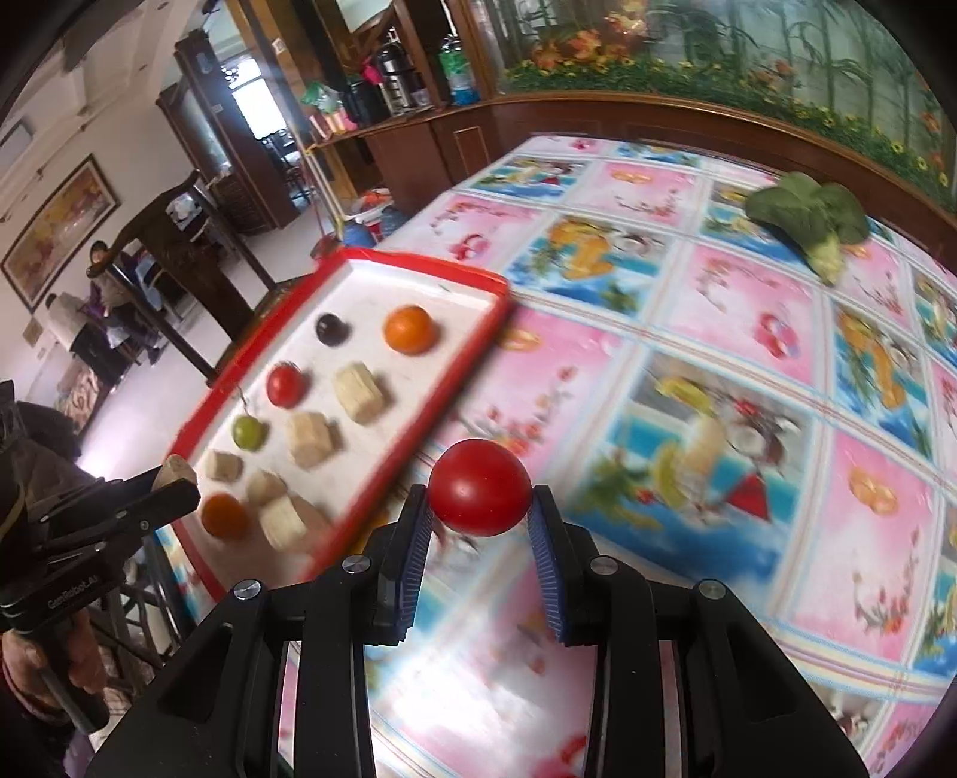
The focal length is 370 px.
Do you know how wide the red tomato located at (479, 487) is? I need it in millimeters. Return JSON.
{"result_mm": 33}
Does a 17 millimetres opening suffice to grasp the orange located at (410, 330) across its width? Return JSON.
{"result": false}
